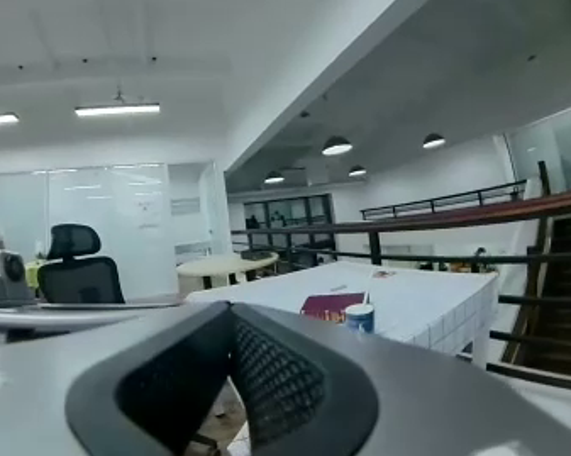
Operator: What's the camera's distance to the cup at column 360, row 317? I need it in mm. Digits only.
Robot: 646
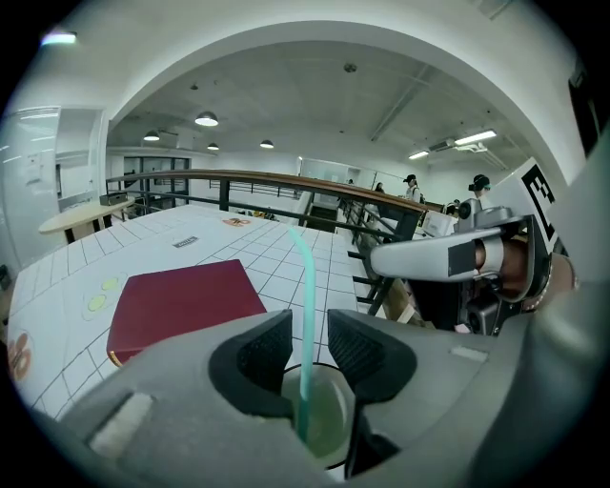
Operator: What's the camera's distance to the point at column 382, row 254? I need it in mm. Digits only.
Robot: 103
